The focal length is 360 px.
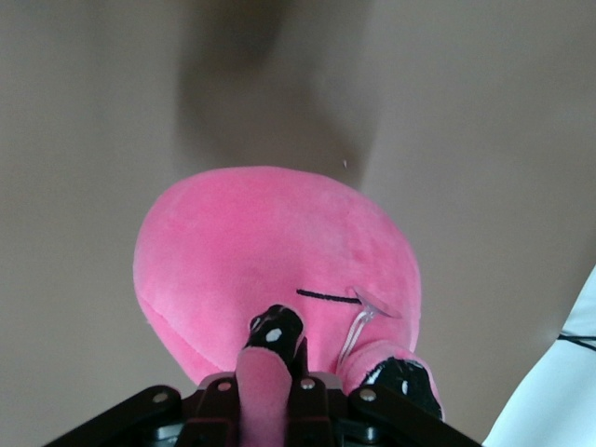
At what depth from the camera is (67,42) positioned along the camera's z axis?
33.9 cm

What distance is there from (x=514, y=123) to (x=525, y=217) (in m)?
0.116

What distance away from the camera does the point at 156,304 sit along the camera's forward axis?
0.205 meters

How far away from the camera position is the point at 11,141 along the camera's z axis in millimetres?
373

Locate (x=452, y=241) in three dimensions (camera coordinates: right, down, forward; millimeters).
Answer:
(185, 20, 437)

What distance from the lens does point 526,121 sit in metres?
0.383

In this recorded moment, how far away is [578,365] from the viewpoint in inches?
20.64

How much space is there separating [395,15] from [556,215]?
30.0cm

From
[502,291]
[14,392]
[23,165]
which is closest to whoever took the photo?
[23,165]

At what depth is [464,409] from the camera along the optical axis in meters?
0.555

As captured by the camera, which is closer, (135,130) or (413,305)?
(413,305)

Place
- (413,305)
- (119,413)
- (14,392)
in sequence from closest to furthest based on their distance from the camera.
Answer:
(119,413), (413,305), (14,392)

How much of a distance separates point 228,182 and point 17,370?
0.465 metres

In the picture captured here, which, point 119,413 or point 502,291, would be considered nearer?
point 119,413

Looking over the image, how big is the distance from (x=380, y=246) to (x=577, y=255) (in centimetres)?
35.3

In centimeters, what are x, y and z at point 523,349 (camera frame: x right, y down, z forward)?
(31.9, 17.8, 51.0)

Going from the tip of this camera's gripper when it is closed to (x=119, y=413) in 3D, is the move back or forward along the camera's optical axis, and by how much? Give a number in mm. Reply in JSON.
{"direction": "back", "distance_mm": 61}

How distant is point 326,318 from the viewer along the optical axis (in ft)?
0.642

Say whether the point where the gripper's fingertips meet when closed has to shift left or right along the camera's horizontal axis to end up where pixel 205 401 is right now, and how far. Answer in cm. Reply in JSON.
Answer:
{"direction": "left", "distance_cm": 1.8}

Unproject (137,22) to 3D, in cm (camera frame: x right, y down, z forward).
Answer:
(-15.3, -19.0, 33.5)

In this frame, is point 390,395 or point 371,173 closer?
point 390,395

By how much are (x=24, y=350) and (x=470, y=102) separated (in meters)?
0.635

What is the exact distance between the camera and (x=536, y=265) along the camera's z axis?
45.5 centimetres

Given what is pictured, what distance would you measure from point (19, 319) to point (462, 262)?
1.877 feet

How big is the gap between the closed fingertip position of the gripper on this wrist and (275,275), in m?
0.064

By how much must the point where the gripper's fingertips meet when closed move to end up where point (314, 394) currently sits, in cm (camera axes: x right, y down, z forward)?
(1.5, -0.8, -5.5)

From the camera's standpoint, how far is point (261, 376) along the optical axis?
11.0cm
